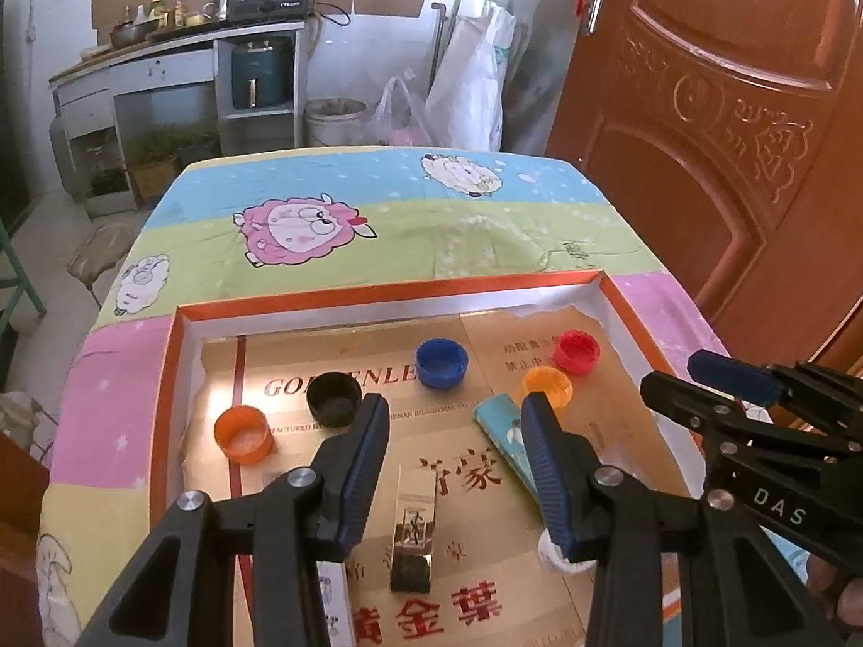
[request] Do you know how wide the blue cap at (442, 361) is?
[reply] 3.0 cm
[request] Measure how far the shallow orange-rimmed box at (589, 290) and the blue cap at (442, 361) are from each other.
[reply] 13.2 cm
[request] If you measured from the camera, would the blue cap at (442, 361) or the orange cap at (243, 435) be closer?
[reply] the orange cap
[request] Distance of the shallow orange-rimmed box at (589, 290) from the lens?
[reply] 28.6 cm
